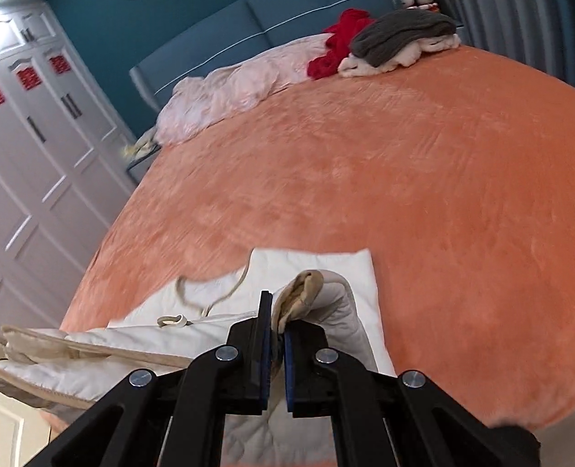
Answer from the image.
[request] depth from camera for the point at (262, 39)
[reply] The point at (262, 39) sits about 1.501 m away.
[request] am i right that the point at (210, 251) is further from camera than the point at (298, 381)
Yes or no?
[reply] Yes.
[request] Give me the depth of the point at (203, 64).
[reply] 1.579 m from the camera.
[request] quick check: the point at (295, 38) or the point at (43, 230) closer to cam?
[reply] The point at (43, 230).
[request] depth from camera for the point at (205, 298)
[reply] That's 0.453 m.
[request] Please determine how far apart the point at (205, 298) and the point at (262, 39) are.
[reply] They're about 1.715 m apart.
